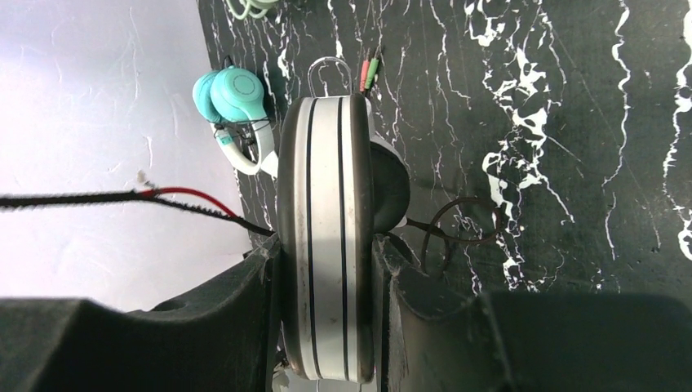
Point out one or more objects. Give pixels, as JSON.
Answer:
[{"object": "grey-and-white band", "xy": [326, 204]}]

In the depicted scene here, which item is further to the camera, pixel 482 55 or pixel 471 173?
pixel 471 173

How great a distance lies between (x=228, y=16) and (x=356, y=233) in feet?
2.03

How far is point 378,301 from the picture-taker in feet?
0.34

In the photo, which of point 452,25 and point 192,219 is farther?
point 192,219

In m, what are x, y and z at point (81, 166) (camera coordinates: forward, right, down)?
(0.605, -0.459, -0.058)

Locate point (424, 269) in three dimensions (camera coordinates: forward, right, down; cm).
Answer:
(42.3, 9.3, 8.3)

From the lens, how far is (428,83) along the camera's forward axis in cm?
35.5

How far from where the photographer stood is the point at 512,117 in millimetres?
303

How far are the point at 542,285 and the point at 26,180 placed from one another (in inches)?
29.08

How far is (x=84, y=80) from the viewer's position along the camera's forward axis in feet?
1.97

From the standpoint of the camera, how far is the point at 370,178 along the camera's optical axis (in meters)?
0.13

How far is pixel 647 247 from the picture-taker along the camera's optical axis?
0.840 ft

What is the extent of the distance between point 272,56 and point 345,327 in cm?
50.3

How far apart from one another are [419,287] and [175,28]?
0.79m

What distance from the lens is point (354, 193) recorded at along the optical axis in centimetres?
13.1

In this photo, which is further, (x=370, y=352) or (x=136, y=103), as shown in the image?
(x=136, y=103)

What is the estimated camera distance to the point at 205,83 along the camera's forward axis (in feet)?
1.94
